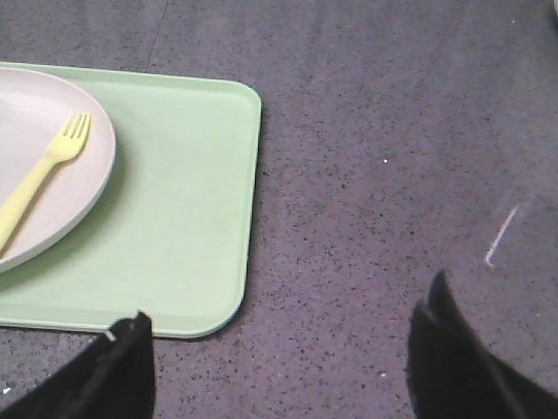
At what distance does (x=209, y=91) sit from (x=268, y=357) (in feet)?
0.878

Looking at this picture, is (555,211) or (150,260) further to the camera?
(555,211)

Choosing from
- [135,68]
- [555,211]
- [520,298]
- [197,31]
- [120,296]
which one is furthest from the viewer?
[197,31]

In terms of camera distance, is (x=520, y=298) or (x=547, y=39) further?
(x=547, y=39)

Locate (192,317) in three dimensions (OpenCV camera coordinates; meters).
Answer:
(-0.055, 0.069, 0.322)

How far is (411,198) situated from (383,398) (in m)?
0.168

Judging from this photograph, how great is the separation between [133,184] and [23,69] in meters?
0.152

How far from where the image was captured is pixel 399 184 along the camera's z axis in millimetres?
420

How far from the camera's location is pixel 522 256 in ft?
1.243

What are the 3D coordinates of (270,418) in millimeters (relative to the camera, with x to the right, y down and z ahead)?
(-5, 118, 288)

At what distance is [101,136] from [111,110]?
0.057m

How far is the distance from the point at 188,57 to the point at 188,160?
15.4cm

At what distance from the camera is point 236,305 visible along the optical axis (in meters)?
0.318

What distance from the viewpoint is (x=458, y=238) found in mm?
386

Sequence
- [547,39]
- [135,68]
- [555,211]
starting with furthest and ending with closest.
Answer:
[547,39] > [135,68] > [555,211]

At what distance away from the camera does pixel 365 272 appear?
35.9 cm

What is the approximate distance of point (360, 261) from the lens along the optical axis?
365 mm

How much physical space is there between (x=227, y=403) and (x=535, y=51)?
0.508 metres

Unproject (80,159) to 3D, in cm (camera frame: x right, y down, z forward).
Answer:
(-15.9, -4.0, 40.5)

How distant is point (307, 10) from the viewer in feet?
1.964

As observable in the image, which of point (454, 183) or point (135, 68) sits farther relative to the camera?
point (135, 68)

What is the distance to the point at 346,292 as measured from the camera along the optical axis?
0.347 metres

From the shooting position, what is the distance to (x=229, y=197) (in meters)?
0.392
